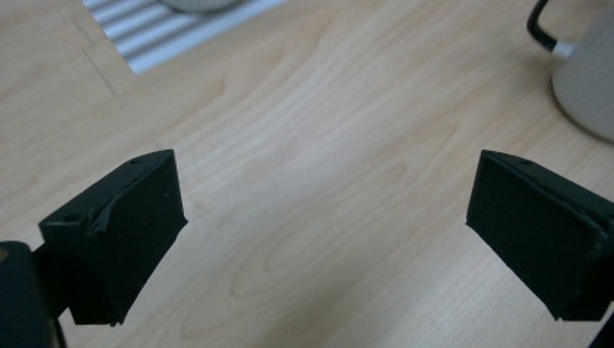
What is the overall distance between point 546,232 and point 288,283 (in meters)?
0.127

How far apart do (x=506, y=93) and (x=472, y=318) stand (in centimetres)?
16.3

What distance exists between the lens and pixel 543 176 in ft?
0.244

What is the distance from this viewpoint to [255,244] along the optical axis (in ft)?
0.584

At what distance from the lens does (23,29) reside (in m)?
0.250

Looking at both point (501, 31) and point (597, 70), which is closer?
point (597, 70)

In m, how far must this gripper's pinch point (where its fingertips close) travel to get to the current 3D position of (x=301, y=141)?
0.103

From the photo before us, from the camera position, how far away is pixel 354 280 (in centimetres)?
17.0

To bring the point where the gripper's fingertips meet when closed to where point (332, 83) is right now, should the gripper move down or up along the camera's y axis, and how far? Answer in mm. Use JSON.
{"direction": "up", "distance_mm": 62}

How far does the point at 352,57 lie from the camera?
0.244m

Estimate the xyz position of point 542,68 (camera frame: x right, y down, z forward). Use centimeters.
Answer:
(18.3, -8.2, 24.3)

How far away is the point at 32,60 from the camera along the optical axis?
0.236m

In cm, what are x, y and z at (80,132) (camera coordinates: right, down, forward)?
(-15.2, -2.8, 20.8)

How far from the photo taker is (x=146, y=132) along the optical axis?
0.209 m

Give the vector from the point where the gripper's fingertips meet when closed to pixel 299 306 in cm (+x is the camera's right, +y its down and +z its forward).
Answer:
(-0.9, 7.4, 5.6)

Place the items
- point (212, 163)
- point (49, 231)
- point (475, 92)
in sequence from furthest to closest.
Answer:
point (475, 92)
point (212, 163)
point (49, 231)

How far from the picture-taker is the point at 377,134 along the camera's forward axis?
0.213 meters

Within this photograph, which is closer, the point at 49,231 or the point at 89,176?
the point at 49,231

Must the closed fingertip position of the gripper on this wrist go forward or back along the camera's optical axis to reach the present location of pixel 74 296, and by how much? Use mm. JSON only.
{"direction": "back", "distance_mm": 46}

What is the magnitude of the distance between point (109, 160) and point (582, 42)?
316 mm

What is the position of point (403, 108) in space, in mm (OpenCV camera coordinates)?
(68, -47, 223)

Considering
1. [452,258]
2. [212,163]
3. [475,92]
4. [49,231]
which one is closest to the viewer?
[49,231]

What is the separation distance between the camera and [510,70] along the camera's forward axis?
24.2 centimetres

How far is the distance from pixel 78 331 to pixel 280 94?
18.0 centimetres

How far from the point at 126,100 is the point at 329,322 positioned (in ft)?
0.650

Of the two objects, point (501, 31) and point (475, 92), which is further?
point (501, 31)

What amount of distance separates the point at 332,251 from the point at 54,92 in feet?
0.738
